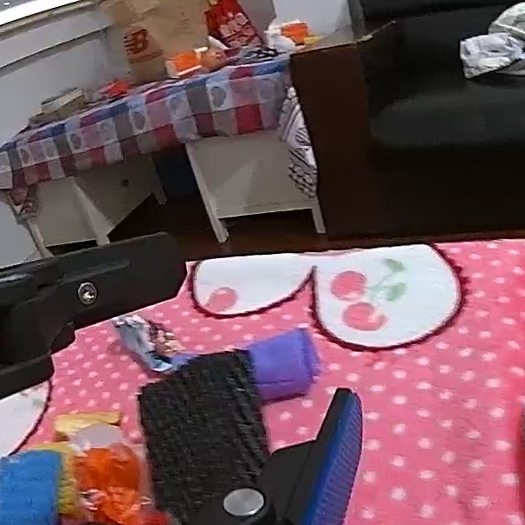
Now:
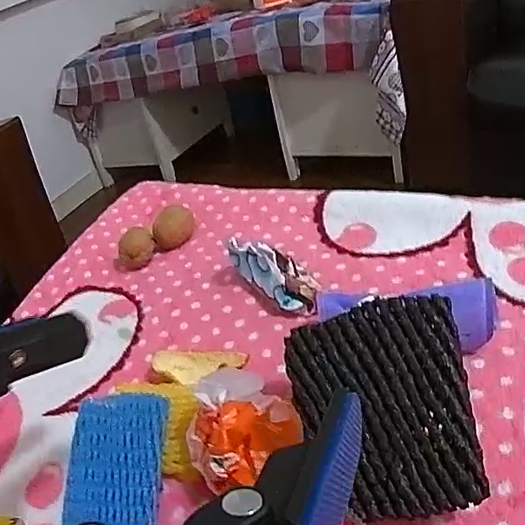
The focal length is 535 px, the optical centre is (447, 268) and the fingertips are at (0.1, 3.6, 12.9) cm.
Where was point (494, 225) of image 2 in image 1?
[335, 276]
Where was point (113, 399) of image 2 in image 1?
[24, 457]
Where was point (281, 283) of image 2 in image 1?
[150, 349]
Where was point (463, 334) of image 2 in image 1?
[281, 381]
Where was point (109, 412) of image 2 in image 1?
[21, 468]
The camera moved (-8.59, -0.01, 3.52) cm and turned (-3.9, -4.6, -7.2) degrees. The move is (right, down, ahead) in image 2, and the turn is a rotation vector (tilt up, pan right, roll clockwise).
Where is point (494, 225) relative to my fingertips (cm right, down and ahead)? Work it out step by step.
Match in image 1: (335, 276)
Lens distortion: small
Without the rotation = (335, 276) rotated by (3.9, 4.6, 7.2) degrees = (381, 228)
Disparity in x = 381 - 494 = -113 px
Pixels from centre = 381 - 447 = -66 px
Depth = (focal length · move right - pixels from centre · move ahead) / disparity = (535 · (-8.59) - (-66) · 3.52) / (-113) = (-4595.65 - (-232.32)) / (-113) = -4363.33 / (-113) = 38.6 cm
Right of the camera = (x - centre x) · depth / focal length = (494 - 447) · 38.6 / 535 = 3.4 cm
Down from the camera = (y - centre y) · depth / focal length = (225 - 268) · 38.6 / 535 = -3.1 cm
Offset = (right, down, depth) - fingertips = (3.4, -3.1, 38.6) - (0.1, 3.6, 12.9) = (3.3, -6.7, 25.7) cm
Between the fingers? no
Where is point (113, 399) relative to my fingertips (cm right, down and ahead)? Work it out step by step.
Match in image 1: (24, 457)
Lens distortion: too large to triangulate
Depth by eye ≈ 23.6 cm
Right of the camera ≈ -17.7 cm
Down from the camera ≈ 6.9 cm
Offset = (right, down, depth) - fingertips = (-17.7, 6.9, 23.6) - (0.1, 3.6, 12.9) = (-17.8, 3.3, 10.7) cm
Between the fingers? no
